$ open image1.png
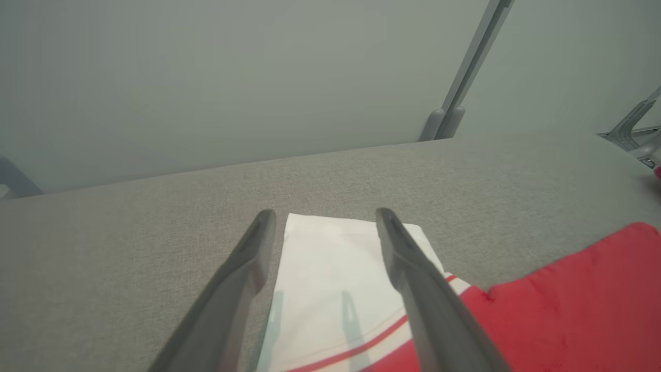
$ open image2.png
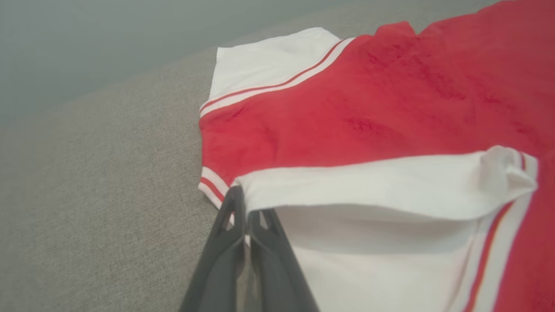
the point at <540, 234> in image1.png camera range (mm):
235
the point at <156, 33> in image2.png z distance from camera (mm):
544
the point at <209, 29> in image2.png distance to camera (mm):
590
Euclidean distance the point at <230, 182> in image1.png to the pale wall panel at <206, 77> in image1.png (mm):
245
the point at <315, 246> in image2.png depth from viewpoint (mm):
135
